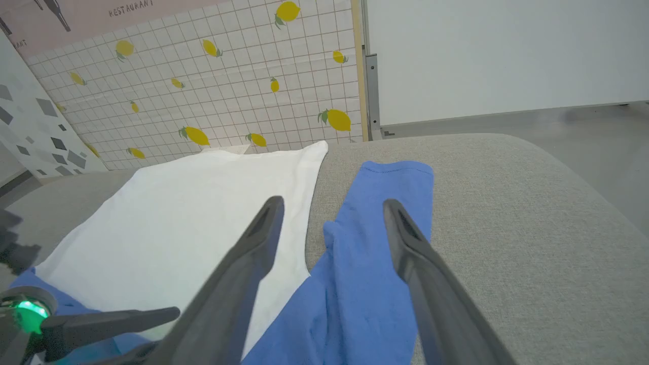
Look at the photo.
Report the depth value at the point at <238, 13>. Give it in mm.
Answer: 739mm
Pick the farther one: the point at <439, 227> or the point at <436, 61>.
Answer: The point at <436, 61>
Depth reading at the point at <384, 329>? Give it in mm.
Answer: 184mm
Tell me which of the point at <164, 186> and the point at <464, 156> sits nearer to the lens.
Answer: The point at <464, 156>
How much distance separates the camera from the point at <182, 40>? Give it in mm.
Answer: 800mm
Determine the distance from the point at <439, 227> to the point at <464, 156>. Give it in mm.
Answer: 154mm
